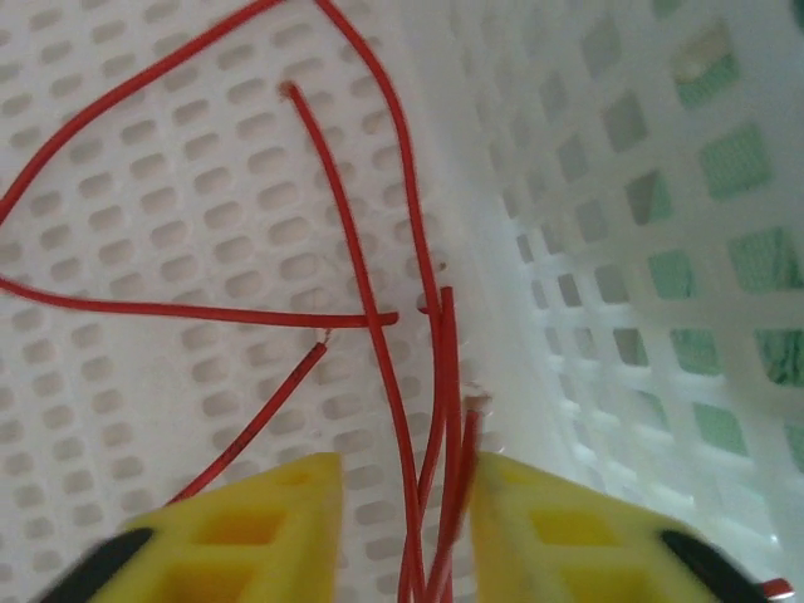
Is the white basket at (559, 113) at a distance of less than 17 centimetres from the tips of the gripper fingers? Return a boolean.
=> True
